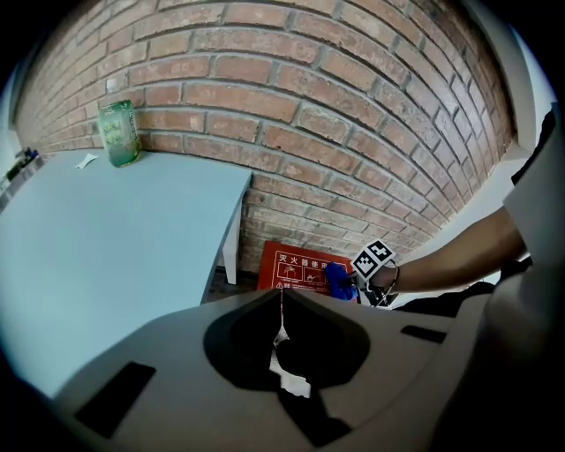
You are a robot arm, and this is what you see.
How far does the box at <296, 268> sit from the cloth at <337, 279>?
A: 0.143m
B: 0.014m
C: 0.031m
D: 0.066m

A: 0.143m

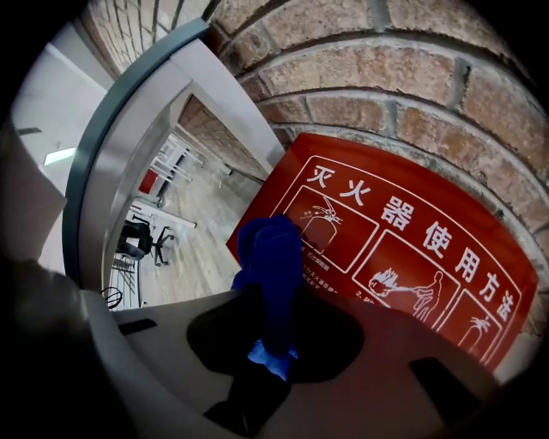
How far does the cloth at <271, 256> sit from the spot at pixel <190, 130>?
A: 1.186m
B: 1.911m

A: 1.186m

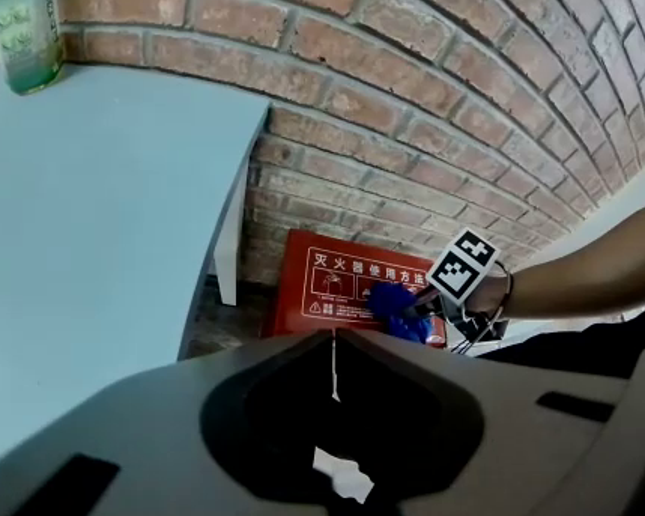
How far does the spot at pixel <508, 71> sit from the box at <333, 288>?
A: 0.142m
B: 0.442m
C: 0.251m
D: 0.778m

B: 0.442m

